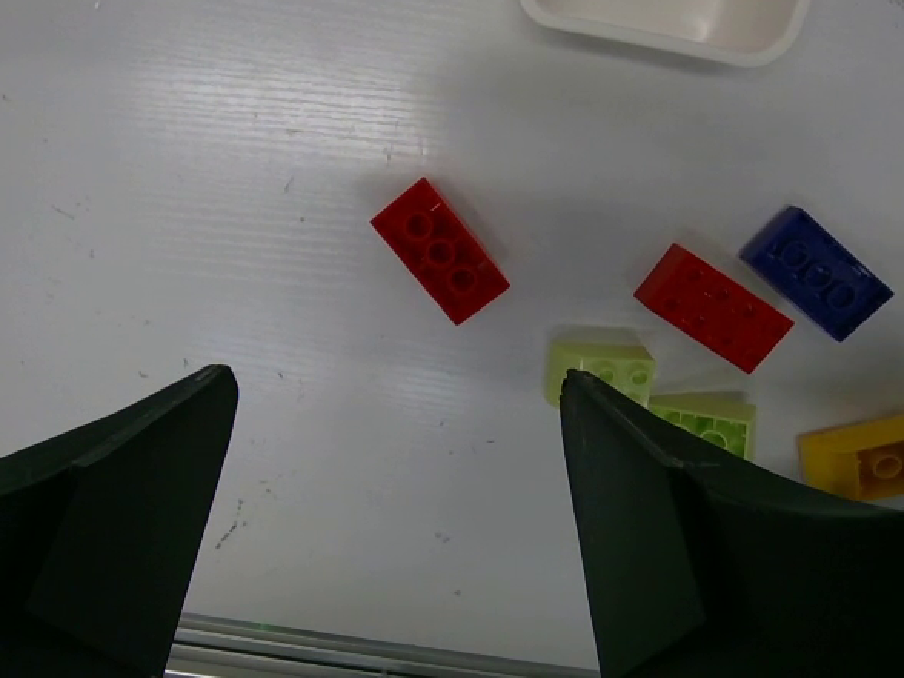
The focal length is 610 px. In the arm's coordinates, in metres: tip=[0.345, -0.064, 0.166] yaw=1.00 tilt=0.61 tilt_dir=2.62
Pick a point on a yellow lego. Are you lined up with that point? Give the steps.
Yellow lego: at (854, 461)
Going straight down, the gripper lands at: (411, 274)
Gap right in the image ≈ 0.218 m
Gap up in the image ≈ -0.092 m
Image right, in the arm's axes = (cos(yaw), sin(yaw)) = (cos(1.00), sin(1.00)) = (0.540, 0.841)
Image up, in the arm's axes = (-sin(yaw), cos(yaw)) = (-0.841, 0.540)
Move = gap right · image right + gap up · image up = 0.218 · (0.540, 0.841) + (-0.092) · (-0.841, 0.540) = (0.195, 0.134) m
Target = tip + move = (0.345, -0.064) + (0.195, 0.134) = (0.540, 0.070) m
Distance to move = √(0.195² + 0.134²) = 0.237 m
Lined up (within 0.02 m)? 0.237 ≥ 0.02, so no
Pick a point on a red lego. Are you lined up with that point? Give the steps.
Red lego: at (420, 228)
Going straight down, the gripper lands at: (411, 274)
Gap right in the image ≈ 0.004 m
Gap up in the image ≈ 0.020 m
Image right, in the arm's axes = (cos(yaw), sin(yaw)) = (cos(1.00), sin(1.00)) = (0.540, 0.841)
Image up, in the arm's axes = (-sin(yaw), cos(yaw)) = (-0.841, 0.540)
Move = gap right · image right + gap up · image up = 0.004 · (0.540, 0.841) + 0.020 · (-0.841, 0.540) = (-0.015, 0.014) m
Target = tip + move = (0.345, -0.064) + (-0.015, 0.014) = (0.330, -0.050) m
Distance to move = √((-0.015)² + 0.014²) = 0.021 m
Lined up (within 0.02 m)? 0.021 ≥ 0.02, so no
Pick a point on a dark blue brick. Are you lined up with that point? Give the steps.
Dark blue brick: at (800, 259)
Going straight down, the gripper lands at: (411, 274)
Gap right in the image ≈ 0.179 m
Gap up in the image ≈ 0.008 m
Image right, in the arm's axes = (cos(yaw), sin(yaw)) = (cos(1.00), sin(1.00)) = (0.540, 0.841)
Image up, in the arm's axes = (-sin(yaw), cos(yaw)) = (-0.841, 0.540)
Move = gap right · image right + gap up · image up = 0.179 · (0.540, 0.841) + 0.008 · (-0.841, 0.540) = (0.090, 0.155) m
Target = tip + move = (0.345, -0.064) + (0.090, 0.155) = (0.435, 0.091) m
Distance to move = √(0.090² + 0.155²) = 0.179 m
Lined up (within 0.02 m)? 0.179 ≥ 0.02, so no
